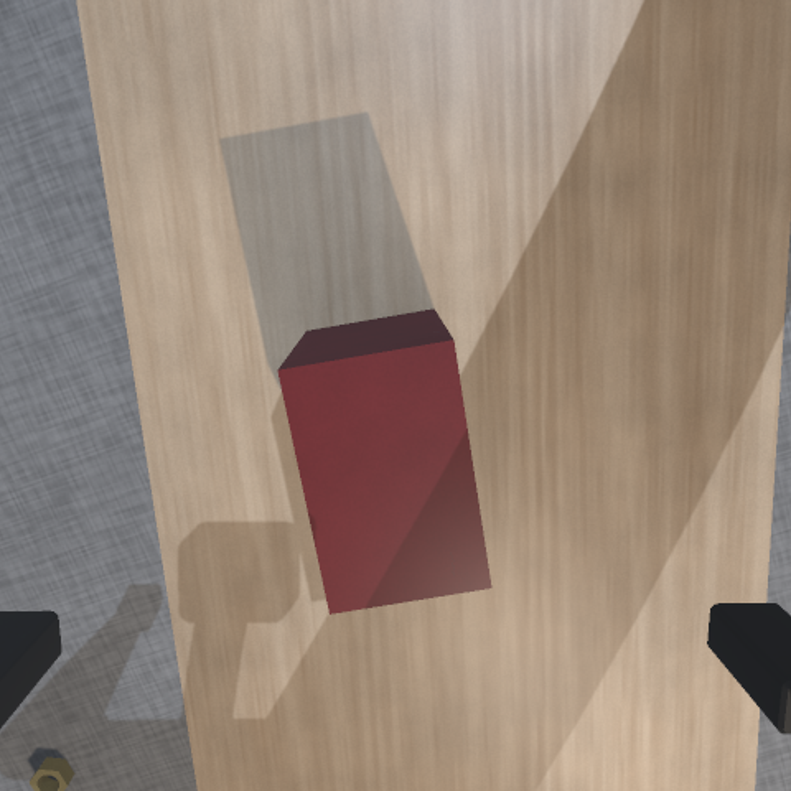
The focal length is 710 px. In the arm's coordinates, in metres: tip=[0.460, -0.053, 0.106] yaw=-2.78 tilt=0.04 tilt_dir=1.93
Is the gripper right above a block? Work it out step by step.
Block: pixel (386, 462)
Going straight down, the gripper lands at: (384, 464)
Gap right in the image ~ 0.000 m
Gap up in the image ~ 0.001 m
Image right, in the arm's axes = (cos(yaw), sin(yaw)) = (cos(-2.78), sin(-2.78)) = (-0.935, -0.354)
Image up, in the arm's axes = (-sin(yaw), cos(yaw)) = (0.354, -0.935)
Move = gap right * image right + gap up * image up = 0.000 * (-0.935, -0.354) + 0.001 * (0.354, -0.935) = (0.000, -0.001) m
New position = tip + move = (0.460, -0.053) + (0.000, -0.001) = (0.460, -0.054) m
Distance to move = sqrt(0.000**2 + (-0.001)**2) = 0.001 m
Lined up (within 0.02 m)? 0.001 < 0.02, so yes
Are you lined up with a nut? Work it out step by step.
Nut: pixel (55, 770)
Going straight down, the gripper lands at: (384, 464)
Gap right in the image ~ -0.127 m
Gap up in the image ~ -0.143 m
Image right, in the arm's axes = (cos(yaw), sin(yaw)) = (cos(-2.78), sin(-2.78)) = (-0.935, -0.354)
Image up, in the arm's axes = (-sin(yaw), cos(yaw)) = (0.354, -0.935)
Move = gap right * image right + gap up * image up = -0.127 * (-0.935, -0.354) + (-0.143) * (0.354, -0.935) = (0.068, 0.179) m
New position = tip + move = (0.460, -0.053) + (0.068, 0.179) = (0.528, 0.126) m
Distance to move = sqrt(0.068**2 + 0.179**2) = 0.191 m
Lined up (within 0.02 m)? 0.191 >= 0.02, so no
